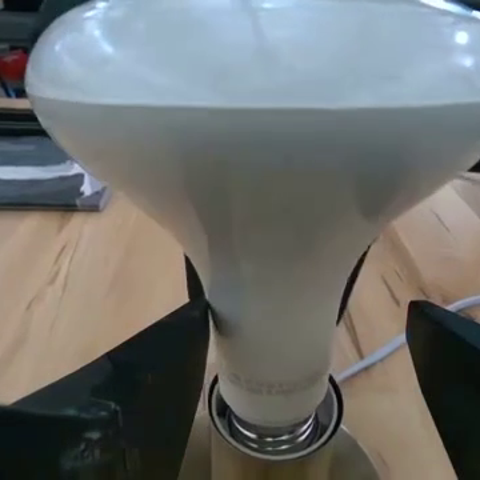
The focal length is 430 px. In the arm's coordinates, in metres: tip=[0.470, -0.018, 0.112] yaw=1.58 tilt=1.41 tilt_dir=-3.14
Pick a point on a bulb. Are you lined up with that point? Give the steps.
Bulb: pixel (276, 118)
Spot straight below the gripper: (311, 358)
Gap right in the image ≈ -0.012 m
Gap up in the image ≈ -0.027 m (as if seen from straight overhead; perspective puts the point's pixel above the landing spot)
Image right, in the arm's axes = (cos(yaw), sin(yaw)) = (cos(1.58), sin(1.58)) = (-0.009, 1.000)
Image up, in the arm's axes = (-sin(yaw), cos(yaw)) = (-1.000, -0.009)
Move = gap right × image right + gap up × image up = -0.012 × (-0.009, 1.000) + (-0.027) × (-1.000, -0.009) = (0.027, -0.012) m
Goal = tip + move = (0.470, -0.018) + (0.027, -0.012) = (0.497, -0.030) m
Length of the move = √(0.027² + (-0.012)²) = 0.030 m
Lined up (within 0.02 m)? 0.030 ≥ 0.02, so no
